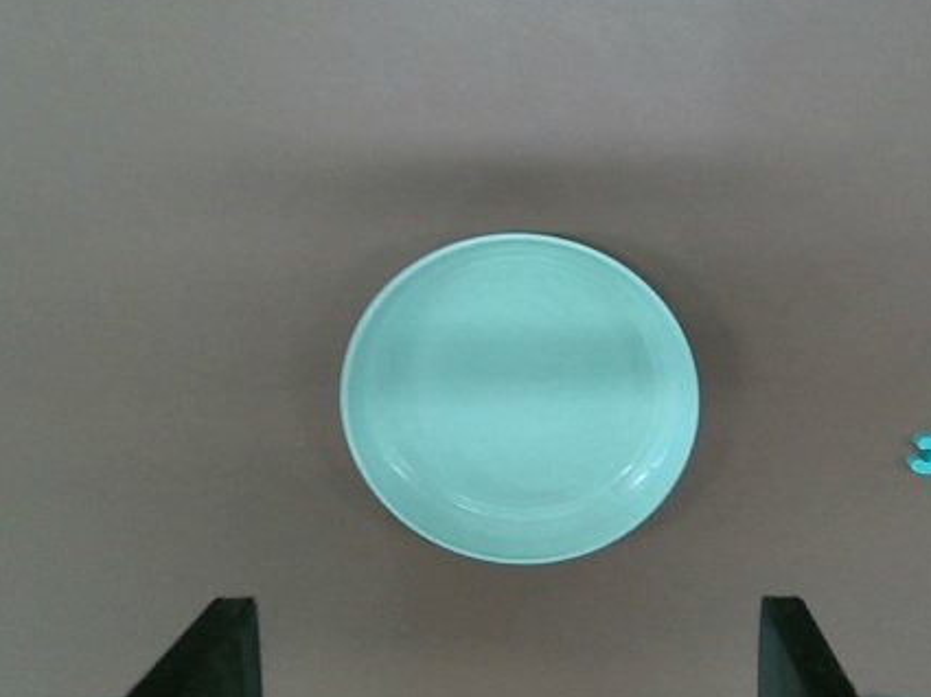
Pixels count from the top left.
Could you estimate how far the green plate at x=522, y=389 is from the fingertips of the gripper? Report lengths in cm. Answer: 32.3
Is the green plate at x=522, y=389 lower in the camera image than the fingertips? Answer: no
